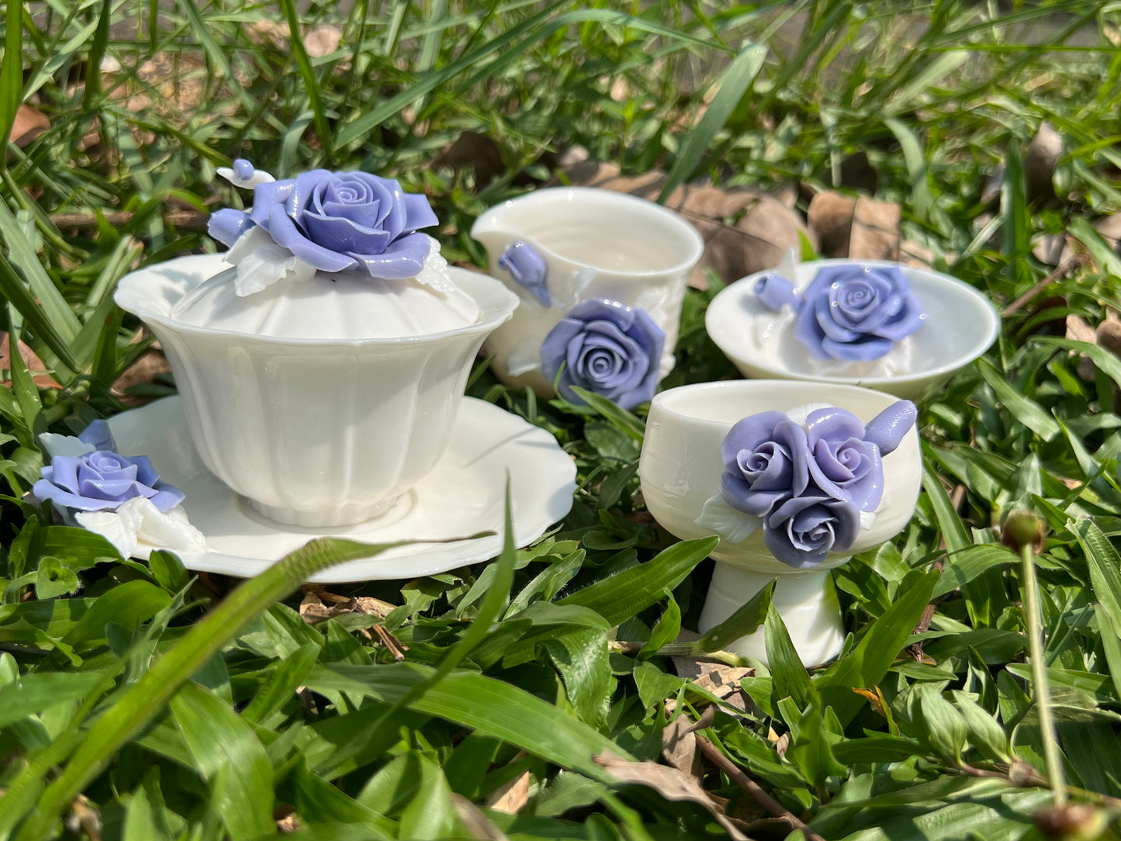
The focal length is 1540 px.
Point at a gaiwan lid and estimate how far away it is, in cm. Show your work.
Position in the image: (327, 261)
Endpoints: (226, 257), (478, 304)
Apparent size = sqrt((478 - 226)**2 + (304 - 257)**2) = 256 px
Real size ~ 6.6 cm
Depth = focal length * real size / apparent size = 1540 * 6.6 / 256 = 39.7 cm
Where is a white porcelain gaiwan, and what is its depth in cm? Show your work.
Position in the image: (320, 343)
Endpoints: (302, 175), (337, 525)
Apparent size = sqrt((337 - 302)**2 + (525 - 175)**2) = 352 px
Real size ~ 9.2 cm
Depth = focal length * real size / apparent size = 1540 * 9.2 / 352 = 40.2 cm
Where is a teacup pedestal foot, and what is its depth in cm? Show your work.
Position in the image: (790, 604)
Endpoints: (708, 592), (843, 627)
Apparent size = sqrt((843 - 708)**2 + (627 - 592)**2) = 139 px
Real size ~ 3.7 cm
Depth = focal length * real size / apparent size = 1540 * 3.7 / 139 = 41.0 cm
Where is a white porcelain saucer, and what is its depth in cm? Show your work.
Position in the image: (412, 518)
Endpoints: (119, 448), (569, 498)
Apparent size = sqrt((569 - 119)**2 + (498 - 448)**2) = 453 px
Real size ~ 13.0 cm
Depth = focal length * real size / apparent size = 1540 * 13.0 / 453 = 44.2 cm
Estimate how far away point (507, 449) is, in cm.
46.4
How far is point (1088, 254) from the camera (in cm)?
58.9
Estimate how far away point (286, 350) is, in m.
0.38
